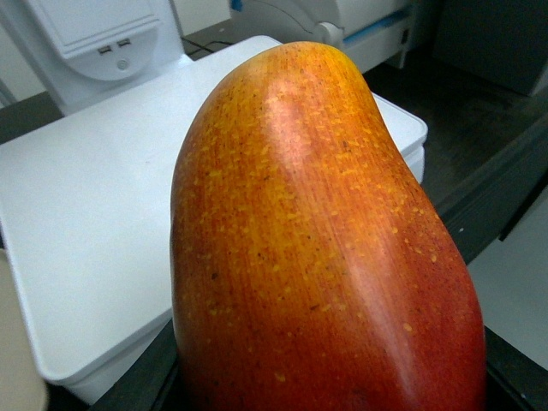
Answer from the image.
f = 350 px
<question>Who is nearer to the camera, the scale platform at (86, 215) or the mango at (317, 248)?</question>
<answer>The mango.</answer>
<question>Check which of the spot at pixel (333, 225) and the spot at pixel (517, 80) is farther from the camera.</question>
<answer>The spot at pixel (517, 80).</answer>
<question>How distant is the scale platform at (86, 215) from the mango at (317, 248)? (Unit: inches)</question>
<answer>10.9 inches.</answer>
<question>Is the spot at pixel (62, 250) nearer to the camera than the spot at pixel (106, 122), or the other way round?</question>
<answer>The spot at pixel (62, 250).</answer>
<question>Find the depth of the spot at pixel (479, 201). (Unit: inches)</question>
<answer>17.9 inches.</answer>
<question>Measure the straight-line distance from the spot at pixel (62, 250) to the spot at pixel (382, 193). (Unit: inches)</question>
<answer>10.6 inches.</answer>
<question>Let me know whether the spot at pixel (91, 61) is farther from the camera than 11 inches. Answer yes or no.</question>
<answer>Yes.</answer>
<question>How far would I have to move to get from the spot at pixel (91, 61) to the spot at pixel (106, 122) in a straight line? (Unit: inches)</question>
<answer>4.2 inches.</answer>
